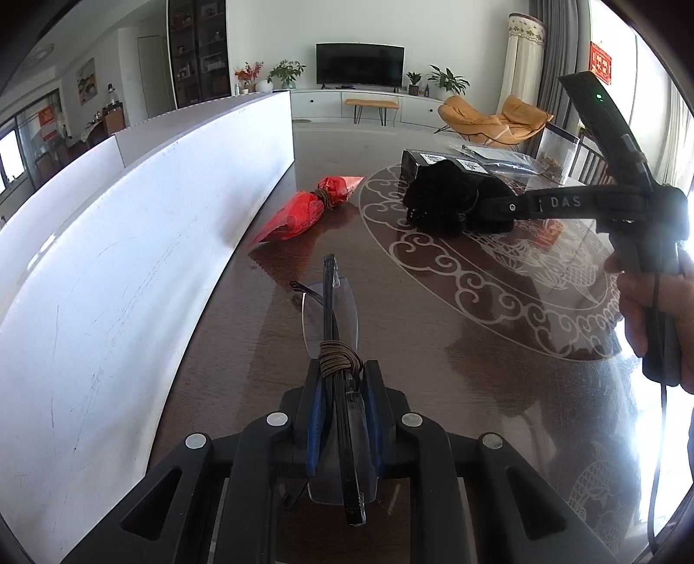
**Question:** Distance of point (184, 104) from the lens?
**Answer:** Roughly 219.2 centimeters

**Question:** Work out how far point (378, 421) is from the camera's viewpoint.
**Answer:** Roughly 7.5 centimeters

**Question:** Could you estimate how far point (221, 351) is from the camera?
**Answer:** Roughly 14.0 centimeters

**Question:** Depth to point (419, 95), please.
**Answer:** Roughly 209.7 centimeters

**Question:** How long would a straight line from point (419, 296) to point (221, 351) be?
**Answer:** Roughly 12.6 centimeters

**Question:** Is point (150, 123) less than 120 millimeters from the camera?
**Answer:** Nope

